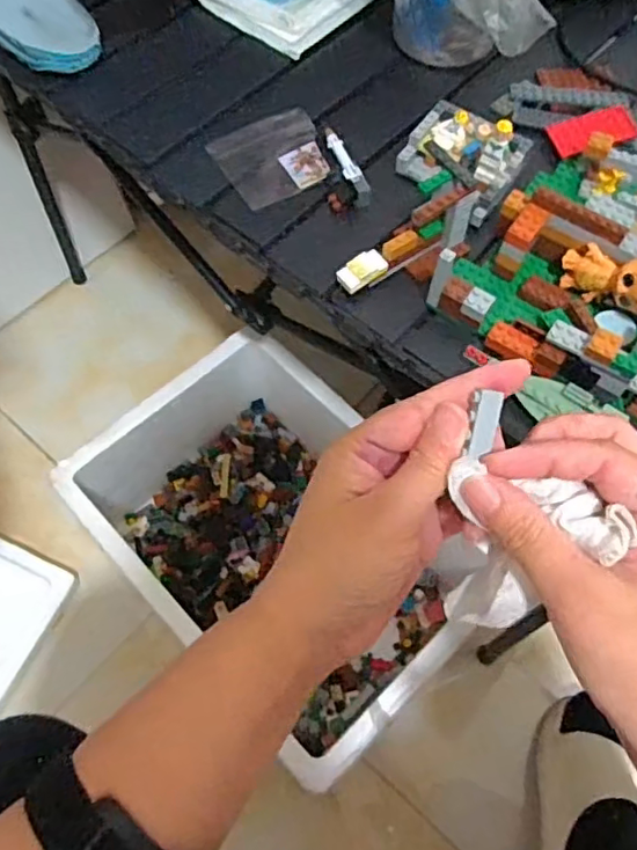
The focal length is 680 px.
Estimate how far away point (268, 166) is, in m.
0.52
